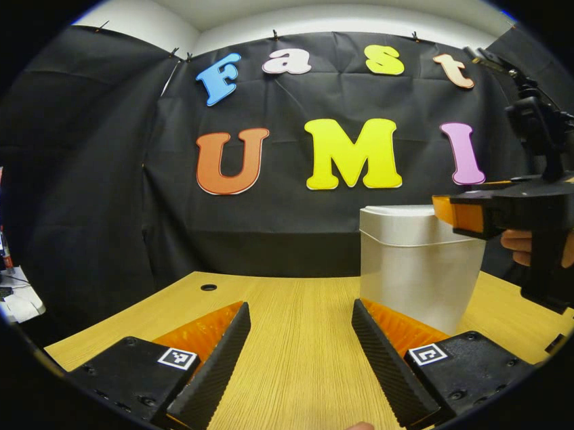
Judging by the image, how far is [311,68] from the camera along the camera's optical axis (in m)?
0.708

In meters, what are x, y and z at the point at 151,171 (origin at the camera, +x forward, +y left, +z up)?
(0.729, 0.544, 0.195)

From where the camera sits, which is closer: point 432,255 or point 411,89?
point 432,255

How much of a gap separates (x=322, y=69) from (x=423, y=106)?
0.448 meters

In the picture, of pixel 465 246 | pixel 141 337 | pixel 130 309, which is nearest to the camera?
pixel 465 246

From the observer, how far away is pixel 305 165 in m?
0.716

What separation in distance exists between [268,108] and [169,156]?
1.435 ft

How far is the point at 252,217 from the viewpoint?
0.728 metres

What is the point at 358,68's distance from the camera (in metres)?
0.671

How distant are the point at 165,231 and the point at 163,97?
68.2cm

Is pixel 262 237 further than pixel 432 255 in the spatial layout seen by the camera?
Yes

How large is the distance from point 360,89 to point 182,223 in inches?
35.18

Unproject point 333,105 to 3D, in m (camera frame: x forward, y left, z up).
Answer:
(0.693, -0.163, 0.461)

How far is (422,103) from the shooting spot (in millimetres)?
630

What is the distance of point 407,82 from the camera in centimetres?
64.5

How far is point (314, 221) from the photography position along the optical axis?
2.273 feet

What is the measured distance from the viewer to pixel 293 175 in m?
0.722

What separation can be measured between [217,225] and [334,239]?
407mm

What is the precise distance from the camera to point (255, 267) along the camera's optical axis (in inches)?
29.27

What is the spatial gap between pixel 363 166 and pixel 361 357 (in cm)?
62.7

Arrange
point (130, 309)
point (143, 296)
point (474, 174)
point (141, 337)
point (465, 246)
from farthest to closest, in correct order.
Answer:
1. point (143, 296)
2. point (474, 174)
3. point (130, 309)
4. point (141, 337)
5. point (465, 246)

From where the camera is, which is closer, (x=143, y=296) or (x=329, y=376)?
(x=329, y=376)

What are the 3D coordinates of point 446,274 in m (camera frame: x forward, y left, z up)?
(0.225, -0.215, -0.093)
